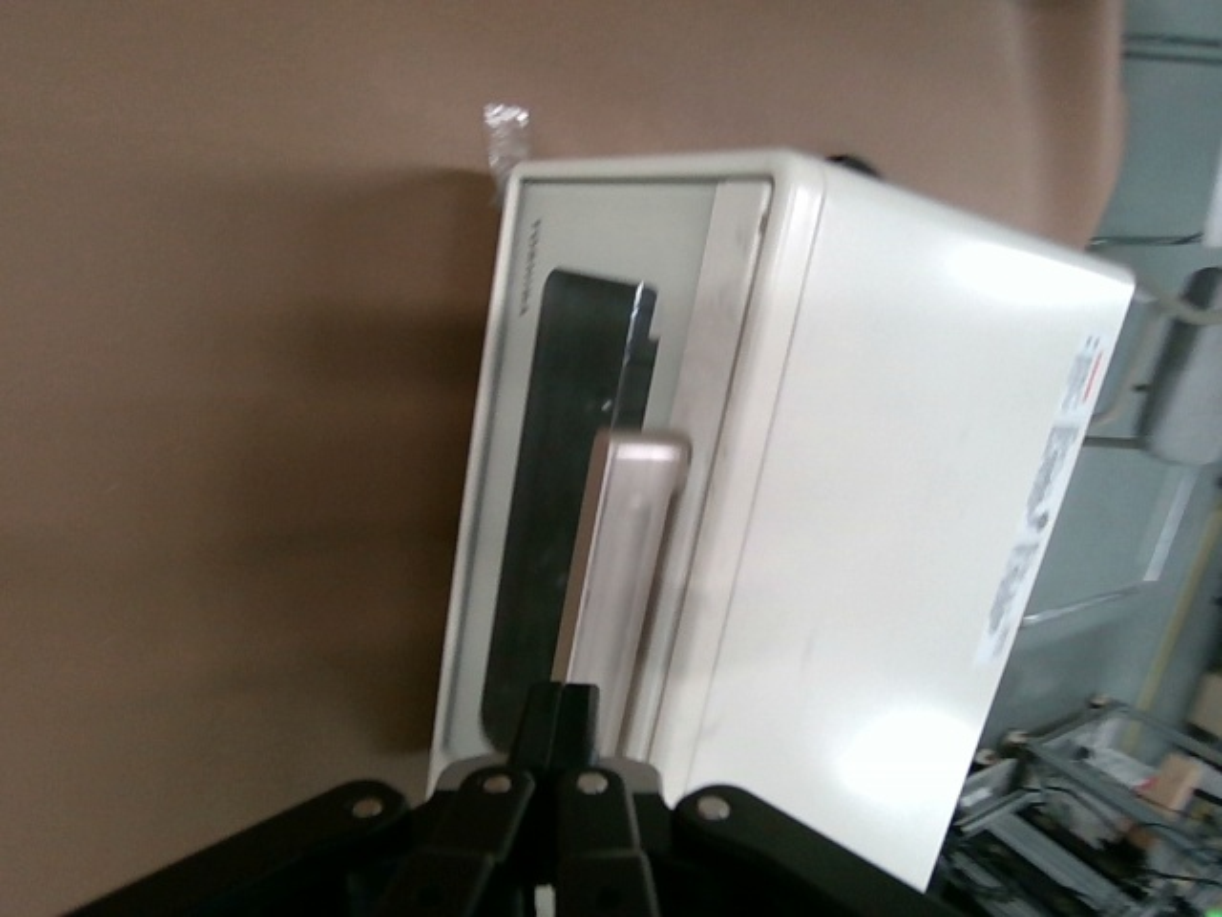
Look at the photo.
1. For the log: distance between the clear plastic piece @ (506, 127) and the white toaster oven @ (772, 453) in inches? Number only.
9.1
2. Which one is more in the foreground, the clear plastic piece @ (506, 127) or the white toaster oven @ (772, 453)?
white toaster oven
